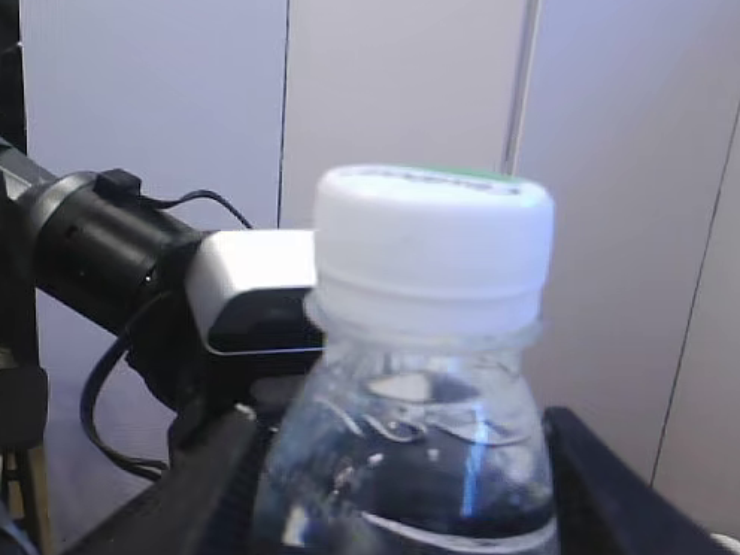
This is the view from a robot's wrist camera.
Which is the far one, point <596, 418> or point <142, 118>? Point <596, 418>.
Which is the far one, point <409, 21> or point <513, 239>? Point <409, 21>.
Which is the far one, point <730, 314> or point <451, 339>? Point <730, 314>.
